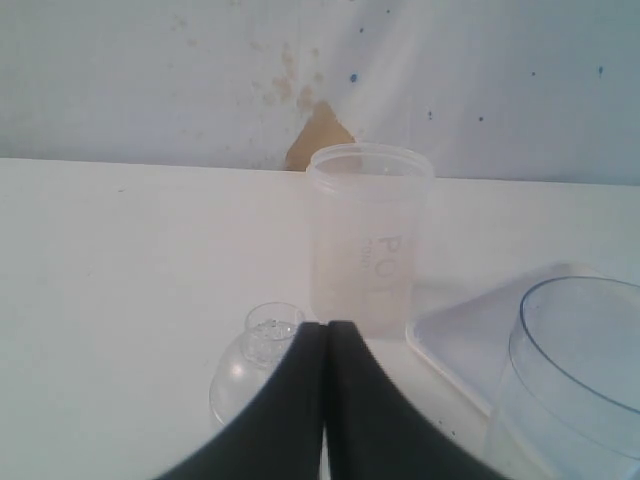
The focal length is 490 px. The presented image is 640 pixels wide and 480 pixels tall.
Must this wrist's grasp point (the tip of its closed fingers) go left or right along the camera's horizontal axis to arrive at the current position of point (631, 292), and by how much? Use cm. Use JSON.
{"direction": "right", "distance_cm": 14.4}

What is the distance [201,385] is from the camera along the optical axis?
35.4 centimetres

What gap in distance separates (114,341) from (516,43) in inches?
22.45

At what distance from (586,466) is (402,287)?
0.209 metres

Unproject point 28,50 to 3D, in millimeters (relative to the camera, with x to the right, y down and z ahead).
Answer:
(-380, -220, 652)

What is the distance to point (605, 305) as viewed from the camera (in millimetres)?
232

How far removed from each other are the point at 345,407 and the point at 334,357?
17 mm

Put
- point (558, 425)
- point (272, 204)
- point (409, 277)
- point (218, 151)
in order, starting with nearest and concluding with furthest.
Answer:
point (558, 425), point (409, 277), point (272, 204), point (218, 151)

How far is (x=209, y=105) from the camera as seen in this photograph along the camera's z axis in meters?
0.681

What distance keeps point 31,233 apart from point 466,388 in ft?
1.473

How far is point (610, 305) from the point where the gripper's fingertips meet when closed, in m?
0.176

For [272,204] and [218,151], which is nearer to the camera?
[272,204]

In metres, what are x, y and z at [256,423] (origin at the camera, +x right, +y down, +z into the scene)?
(-0.009, 0.030, 0.074)

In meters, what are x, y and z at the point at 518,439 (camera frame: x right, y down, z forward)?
(0.085, 0.094, 0.212)

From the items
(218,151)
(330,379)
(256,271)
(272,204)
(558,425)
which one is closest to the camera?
(330,379)

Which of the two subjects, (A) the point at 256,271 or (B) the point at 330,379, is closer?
(B) the point at 330,379

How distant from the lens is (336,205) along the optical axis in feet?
1.157

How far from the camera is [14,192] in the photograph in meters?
0.597

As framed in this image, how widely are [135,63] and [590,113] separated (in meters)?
0.610

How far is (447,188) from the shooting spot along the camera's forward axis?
67.1 centimetres

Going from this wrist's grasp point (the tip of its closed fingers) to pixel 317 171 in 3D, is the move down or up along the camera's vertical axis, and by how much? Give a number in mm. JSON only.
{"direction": "up", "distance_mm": 67}

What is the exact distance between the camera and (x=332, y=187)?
350mm

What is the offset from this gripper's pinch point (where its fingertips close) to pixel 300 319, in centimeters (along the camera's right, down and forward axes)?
(-1.7, 5.4, 29.6)

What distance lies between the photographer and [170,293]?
44.2 centimetres

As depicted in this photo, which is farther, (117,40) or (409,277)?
(117,40)

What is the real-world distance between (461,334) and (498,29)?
40.6cm

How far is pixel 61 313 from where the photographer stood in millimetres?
412
